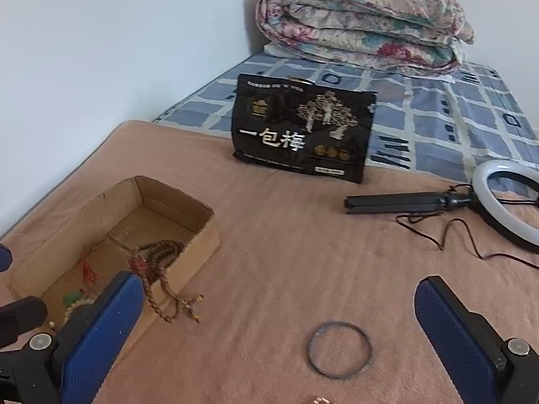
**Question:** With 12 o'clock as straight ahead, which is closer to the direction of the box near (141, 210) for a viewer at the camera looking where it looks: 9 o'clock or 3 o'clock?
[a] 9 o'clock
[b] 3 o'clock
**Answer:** a

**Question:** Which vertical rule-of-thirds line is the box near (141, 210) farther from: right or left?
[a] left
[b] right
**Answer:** b

